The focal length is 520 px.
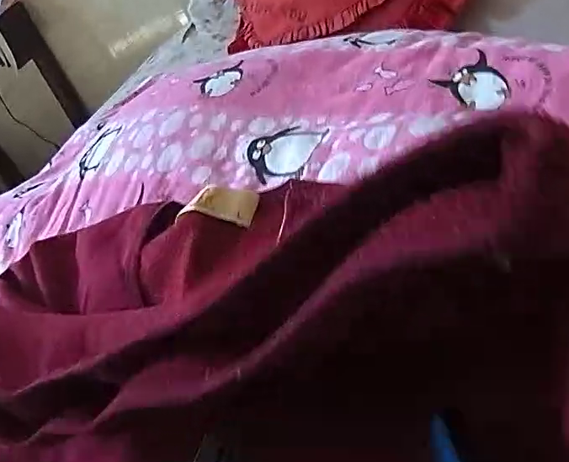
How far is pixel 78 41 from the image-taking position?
5.359 ft

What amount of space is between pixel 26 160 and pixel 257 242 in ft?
7.78

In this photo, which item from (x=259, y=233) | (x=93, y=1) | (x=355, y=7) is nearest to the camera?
(x=259, y=233)

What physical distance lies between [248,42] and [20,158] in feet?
6.48

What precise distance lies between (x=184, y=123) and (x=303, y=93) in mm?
89

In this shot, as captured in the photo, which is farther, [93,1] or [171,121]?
[93,1]

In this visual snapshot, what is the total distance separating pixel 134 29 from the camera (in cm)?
152.2

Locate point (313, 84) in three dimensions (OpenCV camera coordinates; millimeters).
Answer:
(19, -102, 351)

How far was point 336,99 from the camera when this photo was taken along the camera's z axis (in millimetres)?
331

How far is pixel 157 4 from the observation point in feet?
4.64

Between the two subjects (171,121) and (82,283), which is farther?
(171,121)

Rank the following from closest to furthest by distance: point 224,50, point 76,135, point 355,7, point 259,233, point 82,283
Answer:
point 259,233 → point 82,283 → point 355,7 → point 76,135 → point 224,50

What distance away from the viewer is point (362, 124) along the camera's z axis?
0.30 m

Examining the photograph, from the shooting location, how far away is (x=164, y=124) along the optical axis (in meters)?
0.38

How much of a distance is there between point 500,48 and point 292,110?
0.14 m

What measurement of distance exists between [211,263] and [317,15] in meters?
0.46

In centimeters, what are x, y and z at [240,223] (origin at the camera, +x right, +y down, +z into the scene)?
(-2.2, -0.4, 26.4)

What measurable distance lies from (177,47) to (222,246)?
0.79m

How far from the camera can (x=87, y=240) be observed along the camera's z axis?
1.067ft

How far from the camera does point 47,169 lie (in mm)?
617

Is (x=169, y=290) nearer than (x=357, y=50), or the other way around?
(x=169, y=290)

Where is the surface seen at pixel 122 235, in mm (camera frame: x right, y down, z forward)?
(-99, 1, 308)

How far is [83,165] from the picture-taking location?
0.42m
